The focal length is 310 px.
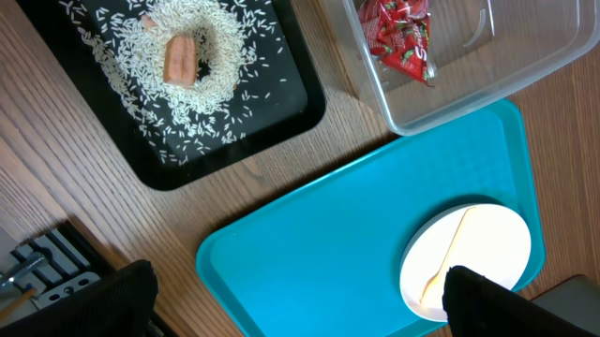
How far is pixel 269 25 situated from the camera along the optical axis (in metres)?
0.281

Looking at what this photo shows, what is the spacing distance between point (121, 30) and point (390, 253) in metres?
0.383

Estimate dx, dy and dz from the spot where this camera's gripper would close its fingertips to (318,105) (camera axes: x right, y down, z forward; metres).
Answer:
(0.017, -0.097, 0.204)

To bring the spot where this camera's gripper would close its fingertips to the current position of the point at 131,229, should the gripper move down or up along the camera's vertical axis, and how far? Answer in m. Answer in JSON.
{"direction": "down", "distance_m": 0.033}

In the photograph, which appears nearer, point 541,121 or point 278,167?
point 278,167

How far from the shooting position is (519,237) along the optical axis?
410 millimetres

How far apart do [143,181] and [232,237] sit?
0.398 ft

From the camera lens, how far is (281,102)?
0.308 metres

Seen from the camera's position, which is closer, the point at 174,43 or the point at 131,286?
the point at 131,286

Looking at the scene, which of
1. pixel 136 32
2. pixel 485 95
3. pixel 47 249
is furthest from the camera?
pixel 47 249

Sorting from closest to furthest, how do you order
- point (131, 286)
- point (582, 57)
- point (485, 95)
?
point (131, 286) → point (485, 95) → point (582, 57)

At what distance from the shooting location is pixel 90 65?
266 mm

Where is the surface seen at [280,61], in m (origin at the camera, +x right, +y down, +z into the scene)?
(-0.020, -0.105, 0.294)

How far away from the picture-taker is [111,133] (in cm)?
26.3

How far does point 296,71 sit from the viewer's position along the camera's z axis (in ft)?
0.983

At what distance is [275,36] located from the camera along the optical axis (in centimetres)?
28.5

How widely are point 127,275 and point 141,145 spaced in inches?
9.77

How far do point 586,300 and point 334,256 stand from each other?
0.392 meters

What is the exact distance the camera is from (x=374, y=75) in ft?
0.726

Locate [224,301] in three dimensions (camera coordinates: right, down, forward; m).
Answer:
(-0.094, 0.161, 0.369)

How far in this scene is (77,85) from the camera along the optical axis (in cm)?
24.8

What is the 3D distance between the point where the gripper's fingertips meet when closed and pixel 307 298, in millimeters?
336

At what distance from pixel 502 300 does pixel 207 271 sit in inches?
13.40

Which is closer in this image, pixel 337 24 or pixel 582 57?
pixel 337 24

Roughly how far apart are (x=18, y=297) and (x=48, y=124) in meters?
0.187

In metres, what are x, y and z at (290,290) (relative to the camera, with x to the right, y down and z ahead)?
(-0.015, 0.157, 0.394)

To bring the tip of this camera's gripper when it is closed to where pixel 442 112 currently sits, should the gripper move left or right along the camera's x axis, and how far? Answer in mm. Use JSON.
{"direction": "right", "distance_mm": 114}
